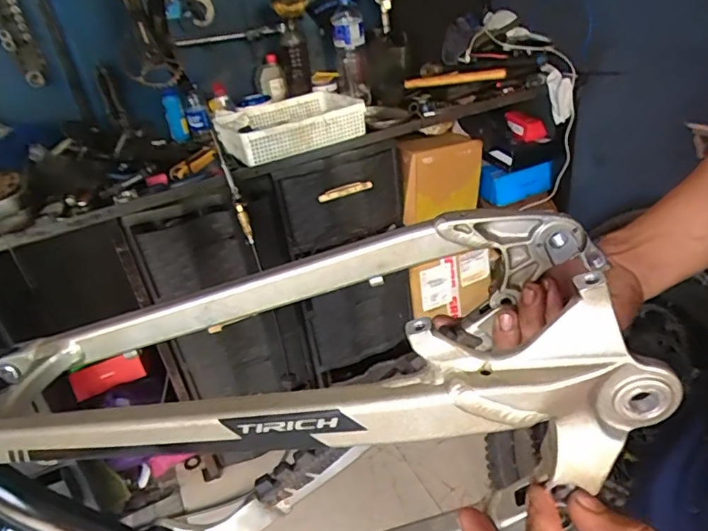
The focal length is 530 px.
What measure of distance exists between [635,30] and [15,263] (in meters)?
1.521

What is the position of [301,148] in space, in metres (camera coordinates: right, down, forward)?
(-0.120, -0.267, 1.204)

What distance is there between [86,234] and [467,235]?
95.1cm

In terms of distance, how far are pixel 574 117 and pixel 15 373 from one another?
1419mm

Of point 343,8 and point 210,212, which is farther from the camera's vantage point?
point 343,8

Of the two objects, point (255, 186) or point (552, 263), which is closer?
point (552, 263)

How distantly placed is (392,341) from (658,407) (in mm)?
1332

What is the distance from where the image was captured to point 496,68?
53.88 inches

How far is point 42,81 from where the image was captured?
1.243 m

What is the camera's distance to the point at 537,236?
358mm

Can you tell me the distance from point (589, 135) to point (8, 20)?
143.7 centimetres

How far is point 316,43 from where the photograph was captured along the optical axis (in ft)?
4.909

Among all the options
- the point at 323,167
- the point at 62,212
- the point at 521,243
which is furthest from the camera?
the point at 323,167

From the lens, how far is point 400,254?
1.235 feet

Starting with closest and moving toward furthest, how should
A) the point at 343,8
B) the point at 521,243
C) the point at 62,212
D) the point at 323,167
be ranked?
the point at 521,243, the point at 62,212, the point at 323,167, the point at 343,8

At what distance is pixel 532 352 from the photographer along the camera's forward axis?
0.225 m

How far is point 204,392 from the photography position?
1388 millimetres

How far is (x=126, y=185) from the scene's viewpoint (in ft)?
3.707

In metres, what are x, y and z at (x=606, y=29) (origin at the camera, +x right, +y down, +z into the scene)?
(0.633, -0.591, 1.321)

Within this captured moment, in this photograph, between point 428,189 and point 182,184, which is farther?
point 428,189

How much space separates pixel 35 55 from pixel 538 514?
1.406 metres

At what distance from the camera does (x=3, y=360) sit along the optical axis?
16.37 inches

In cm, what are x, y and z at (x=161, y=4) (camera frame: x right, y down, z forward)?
(-43.0, -58.3, 117.7)
